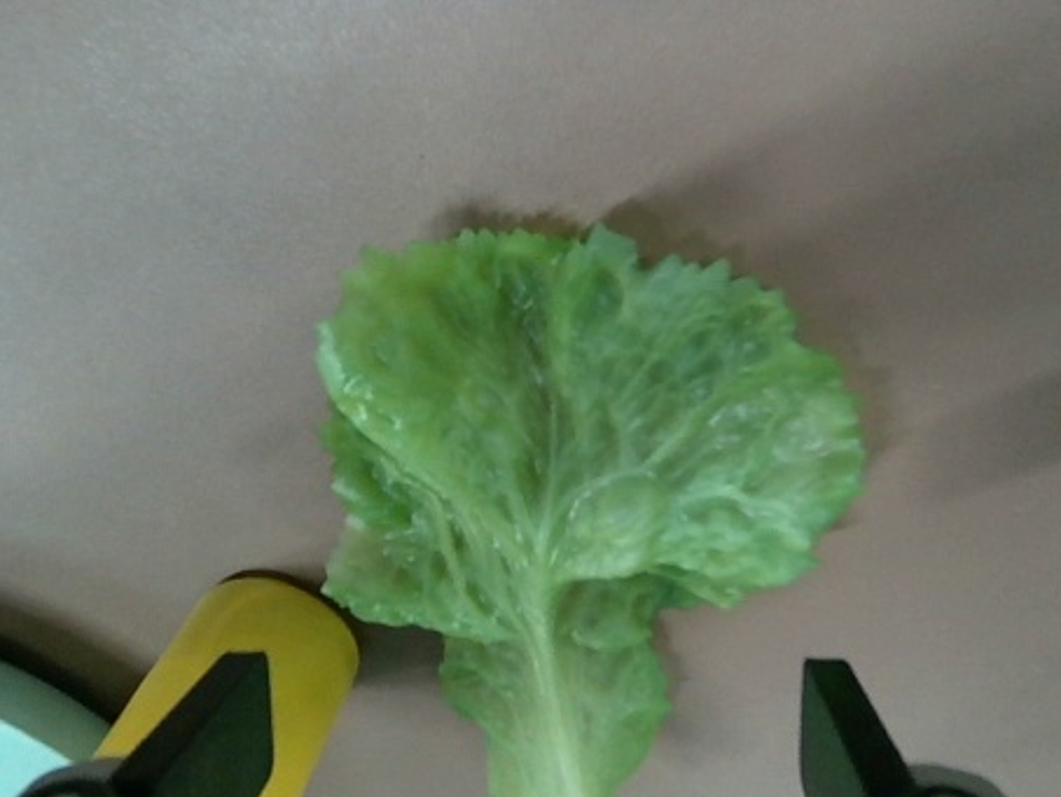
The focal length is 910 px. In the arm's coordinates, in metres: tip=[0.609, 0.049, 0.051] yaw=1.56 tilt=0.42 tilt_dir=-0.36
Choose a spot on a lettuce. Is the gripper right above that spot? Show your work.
Lettuce: at (585, 440)
Where the gripper would land: (573, 558)
Offset right in the picture ≈ 0.002 m
Offset up in the picture ≈ 0.026 m
Picture right, in the arm's axes = (cos(yaw), sin(yaw)) = (cos(1.56), sin(1.56)) = (0.011, 1.000)
Picture up, in the arm's axes = (-sin(yaw), cos(yaw)) = (-1.000, 0.011)
Move = offset right × picture right + offset up × picture up = 0.002 × (0.011, 1.000) + 0.026 × (-1.000, 0.011) = (-0.026, 0.002) m
New position = tip + move = (0.609, 0.049) + (-0.026, 0.002) = (0.583, 0.051) m
Length of the move = √((-0.026)² + 0.002²) = 0.026 m
Lined up (within 0.02 m)? 0.026 ≥ 0.02, so no
